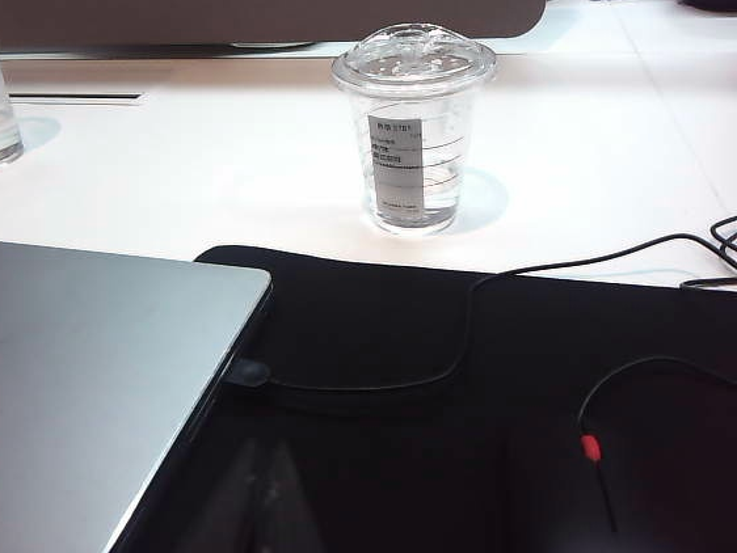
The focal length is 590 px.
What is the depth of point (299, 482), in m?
0.237
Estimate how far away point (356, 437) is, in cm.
25.3
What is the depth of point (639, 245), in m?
0.362
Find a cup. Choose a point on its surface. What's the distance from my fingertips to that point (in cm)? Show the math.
Where the fingertips would meet: pixel (269, 468), depth ≈ 9.6 cm
Cup: pixel (412, 80), depth ≈ 32.5 cm
Forward = object depth - fingertip depth = 32.5 - 9.6 = 22.9 cm
Right of the fingertips ≈ 5.7 cm
Down from the fingertips ≈ -12.2 cm
Total distance = √(forward² + right² + down²) = √(22.9² + 5.7² + (-12.2)²) = 26.6 cm
